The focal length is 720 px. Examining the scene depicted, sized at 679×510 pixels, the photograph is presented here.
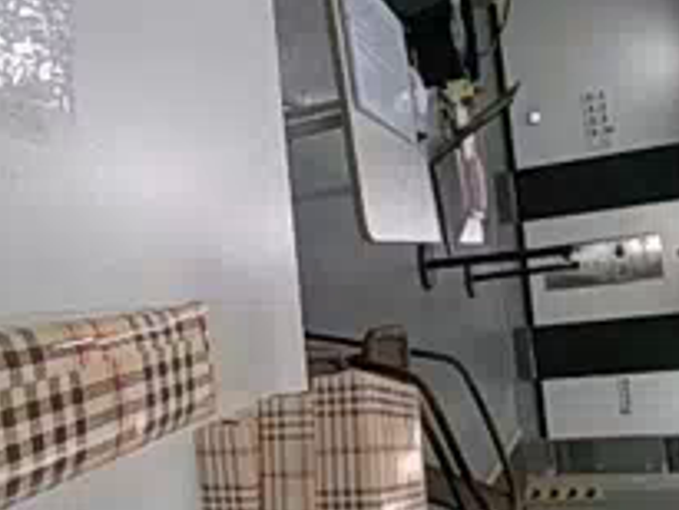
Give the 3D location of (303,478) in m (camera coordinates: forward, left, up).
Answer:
(0.354, 0.018, -0.111)

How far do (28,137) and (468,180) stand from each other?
1.723 metres

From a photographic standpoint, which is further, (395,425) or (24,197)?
(395,425)

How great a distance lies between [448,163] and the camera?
1702 mm

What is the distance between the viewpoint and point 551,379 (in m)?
9.003

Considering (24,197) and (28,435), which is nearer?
(28,435)

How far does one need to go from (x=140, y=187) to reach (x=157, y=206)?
1.6cm

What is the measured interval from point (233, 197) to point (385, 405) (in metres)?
0.165

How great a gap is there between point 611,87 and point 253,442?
9.076 metres

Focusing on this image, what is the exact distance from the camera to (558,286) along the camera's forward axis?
8.954m

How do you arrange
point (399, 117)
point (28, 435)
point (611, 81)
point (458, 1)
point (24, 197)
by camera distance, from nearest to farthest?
point (28, 435)
point (24, 197)
point (399, 117)
point (458, 1)
point (611, 81)

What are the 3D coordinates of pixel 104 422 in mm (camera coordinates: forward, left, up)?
(143, 47, -34)

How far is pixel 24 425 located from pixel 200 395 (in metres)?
0.063

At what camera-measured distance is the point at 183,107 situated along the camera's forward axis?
412mm

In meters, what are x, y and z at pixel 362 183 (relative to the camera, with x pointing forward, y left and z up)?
(1.089, -0.034, 0.106)

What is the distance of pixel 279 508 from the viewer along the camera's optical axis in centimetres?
35.5

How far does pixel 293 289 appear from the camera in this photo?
1.697 ft

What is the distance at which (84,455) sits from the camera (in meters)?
0.137

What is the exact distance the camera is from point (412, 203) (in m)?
1.361

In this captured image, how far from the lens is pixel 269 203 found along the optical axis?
50.2cm

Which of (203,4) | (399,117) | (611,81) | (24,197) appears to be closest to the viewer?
(24,197)

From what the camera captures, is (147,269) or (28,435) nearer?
(28,435)

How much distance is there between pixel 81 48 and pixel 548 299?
9.103m
